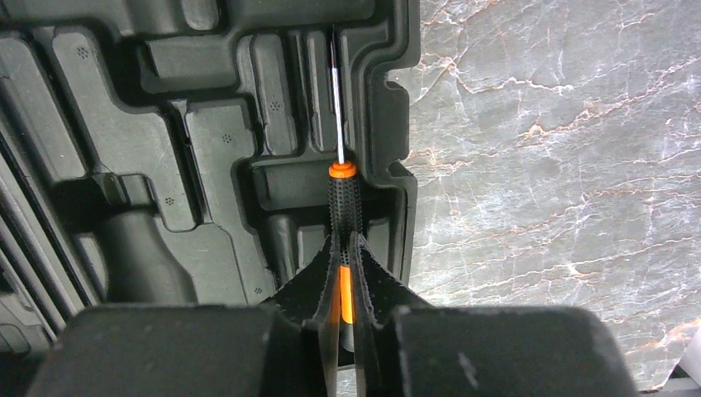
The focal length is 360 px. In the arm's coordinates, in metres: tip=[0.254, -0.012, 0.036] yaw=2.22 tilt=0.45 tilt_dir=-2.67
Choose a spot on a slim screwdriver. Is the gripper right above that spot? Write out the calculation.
Slim screwdriver: pixel (342, 198)
Where the gripper would land: (341, 208)
Error right in the image ≈ -0.001 m
Error up in the image ≈ 0.020 m
Image right, in the arm's axes = (cos(yaw), sin(yaw)) = (cos(2.22), sin(2.22)) = (-0.605, 0.797)
Image up, in the arm's axes = (-sin(yaw), cos(yaw)) = (-0.797, -0.605)
Move = error right × image right + error up × image up = -0.001 × (-0.605, 0.797) + 0.020 × (-0.797, -0.605) = (-0.015, -0.013) m
New position = tip + move = (0.254, -0.012) + (-0.015, -0.013) = (0.239, -0.025) m
Distance to move = √((-0.015)² + (-0.013)²) = 0.01985 m
Lined up (within 0.02 m)? 0.01985 < 0.02, so yes
